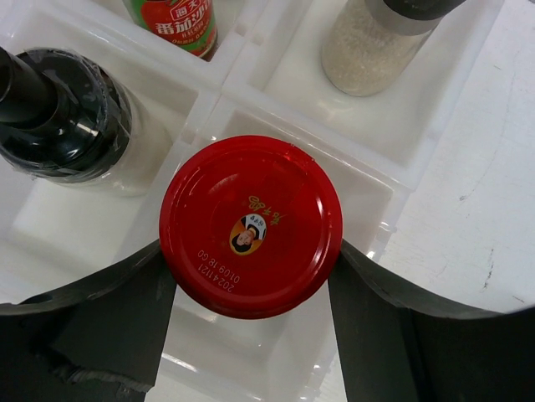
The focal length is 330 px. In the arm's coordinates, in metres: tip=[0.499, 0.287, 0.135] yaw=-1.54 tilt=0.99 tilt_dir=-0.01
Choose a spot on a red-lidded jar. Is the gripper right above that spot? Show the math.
Red-lidded jar: at (251, 219)
Going straight down, the gripper lands at: (253, 242)
Error right in the picture ≈ -0.002 m
Error up in the picture ≈ 0.009 m
Picture right, in the arm's axes = (cos(yaw), sin(yaw)) = (cos(-1.54), sin(-1.54)) = (0.031, -1.000)
Picture up, in the arm's axes = (-sin(yaw), cos(yaw)) = (1.000, 0.031)
Move = error right × picture right + error up × picture up = -0.002 × (0.031, -1.000) + 0.009 × (1.000, 0.031) = (0.009, 0.002) m
New position = tip + move = (0.499, 0.287) + (0.009, 0.002) = (0.508, 0.289) m
Distance to move = √(0.009² + 0.002²) = 0.009 m
Lined up (within 0.02 m)? 0.009 < 0.02, so yes
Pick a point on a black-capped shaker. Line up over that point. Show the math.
Black-capped shaker: at (66, 117)
Going straight down, the gripper lands at: (253, 242)
Error right in the picture ≈ -0.078 m
Error up in the picture ≈ 0.049 m
Picture right, in the arm's axes = (cos(yaw), sin(yaw)) = (cos(-1.54), sin(-1.54)) = (0.031, -1.000)
Picture up, in the arm's axes = (-sin(yaw), cos(yaw)) = (1.000, 0.031)
Move = error right × picture right + error up × picture up = -0.078 × (0.031, -1.000) + 0.049 × (1.000, 0.031) = (0.047, 0.080) m
New position = tip + move = (0.499, 0.287) + (0.047, 0.080) = (0.546, 0.367) m
Distance to move = √(0.047² + 0.080²) = 0.093 m
Lined up already (within 0.02 m)? 0.093 ≥ 0.02, so no
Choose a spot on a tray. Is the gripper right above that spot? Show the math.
Tray: at (404, 181)
Going straight down, the gripper lands at: (253, 242)
Error right in the picture ≈ 0.083 m
Error up in the picture ≈ 0.034 m
Picture right, in the arm's axes = (cos(yaw), sin(yaw)) = (cos(-1.54), sin(-1.54)) = (0.031, -1.000)
Picture up, in the arm's axes = (-sin(yaw), cos(yaw)) = (1.000, 0.031)
Move = error right × picture right + error up × picture up = 0.083 × (0.031, -1.000) + 0.034 × (1.000, 0.031) = (0.037, -0.082) m
New position = tip + move = (0.499, 0.287) + (0.037, -0.082) = (0.536, 0.205) m
Distance to move = √(0.037² + (-0.082)²) = 0.090 m
Lined up (within 0.02 m)? 0.090 ≥ 0.02, so no
